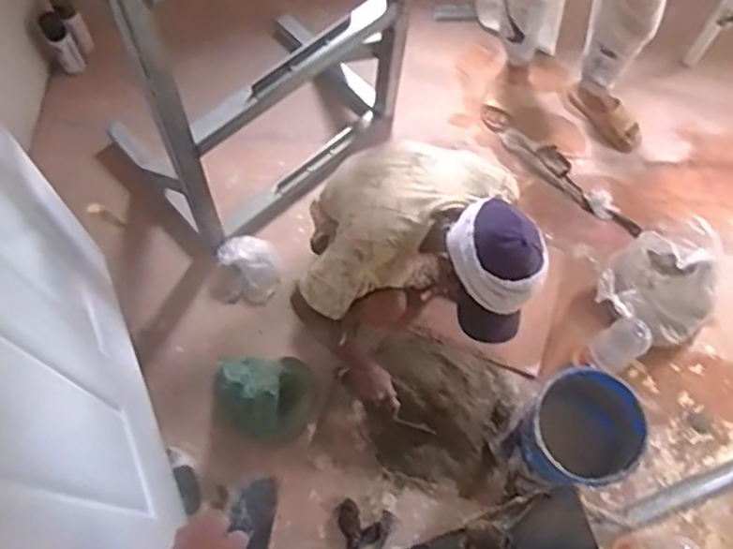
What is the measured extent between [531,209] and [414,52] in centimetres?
65.2

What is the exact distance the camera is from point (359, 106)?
196.4 cm

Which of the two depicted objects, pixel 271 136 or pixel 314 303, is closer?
pixel 314 303

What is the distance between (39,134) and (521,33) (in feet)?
4.753

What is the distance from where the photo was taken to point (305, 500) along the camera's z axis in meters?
1.651

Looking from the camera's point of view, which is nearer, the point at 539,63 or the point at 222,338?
the point at 222,338

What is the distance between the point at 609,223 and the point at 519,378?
0.570m

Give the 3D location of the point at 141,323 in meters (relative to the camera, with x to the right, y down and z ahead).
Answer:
(-0.613, 0.134, 1.820)

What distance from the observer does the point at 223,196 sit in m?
1.883

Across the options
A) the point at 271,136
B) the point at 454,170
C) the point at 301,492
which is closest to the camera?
the point at 454,170

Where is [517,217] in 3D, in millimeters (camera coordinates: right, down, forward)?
(277, -104, 1224)

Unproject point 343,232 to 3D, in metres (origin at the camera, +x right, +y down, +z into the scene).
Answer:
(-0.049, -0.088, 1.420)

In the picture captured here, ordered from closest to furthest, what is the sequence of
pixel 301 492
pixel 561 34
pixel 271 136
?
pixel 301 492
pixel 271 136
pixel 561 34

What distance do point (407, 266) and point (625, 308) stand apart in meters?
0.644

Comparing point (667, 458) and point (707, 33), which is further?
point (707, 33)

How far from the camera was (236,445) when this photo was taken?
169.5 cm

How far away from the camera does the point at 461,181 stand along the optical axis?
1.401 m

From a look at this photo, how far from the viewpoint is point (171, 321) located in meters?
1.829

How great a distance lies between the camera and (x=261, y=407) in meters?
1.443

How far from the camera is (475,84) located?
82.88 inches

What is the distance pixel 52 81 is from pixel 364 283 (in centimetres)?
127.5

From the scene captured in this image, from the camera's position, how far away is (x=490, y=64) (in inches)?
82.59

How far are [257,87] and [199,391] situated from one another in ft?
2.609
